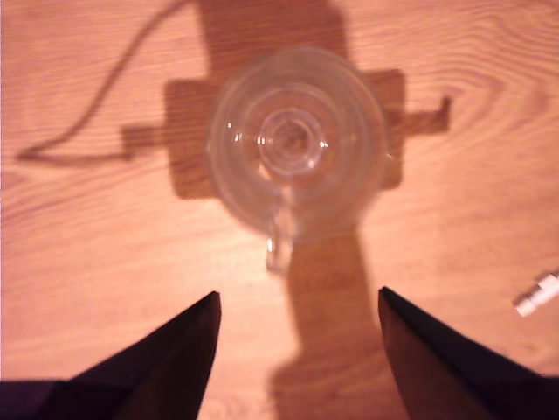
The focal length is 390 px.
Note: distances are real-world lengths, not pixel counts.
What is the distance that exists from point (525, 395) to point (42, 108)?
0.269m

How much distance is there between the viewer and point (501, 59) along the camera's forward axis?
23.3 centimetres

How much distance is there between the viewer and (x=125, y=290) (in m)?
0.257

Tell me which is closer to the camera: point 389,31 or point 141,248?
point 389,31

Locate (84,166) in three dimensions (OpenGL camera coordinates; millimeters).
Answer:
(-125, 31, -242)

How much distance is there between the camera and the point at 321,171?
24.5 cm

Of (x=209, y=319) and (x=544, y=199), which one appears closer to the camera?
(x=209, y=319)

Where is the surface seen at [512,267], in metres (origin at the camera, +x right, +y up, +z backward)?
(0.145, -0.032, -0.258)

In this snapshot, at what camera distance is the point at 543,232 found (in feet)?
0.833

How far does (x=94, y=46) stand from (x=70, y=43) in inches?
0.56

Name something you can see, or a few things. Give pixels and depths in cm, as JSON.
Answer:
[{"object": "white pen", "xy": [537, 293], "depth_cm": 25.8}]

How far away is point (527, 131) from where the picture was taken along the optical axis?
0.792 feet

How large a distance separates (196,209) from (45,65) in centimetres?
11.9

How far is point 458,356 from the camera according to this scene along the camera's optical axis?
0.282ft

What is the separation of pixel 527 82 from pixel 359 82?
100mm

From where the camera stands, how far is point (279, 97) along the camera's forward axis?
235 mm

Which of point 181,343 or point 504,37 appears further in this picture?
point 504,37

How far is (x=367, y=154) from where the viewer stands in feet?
0.798
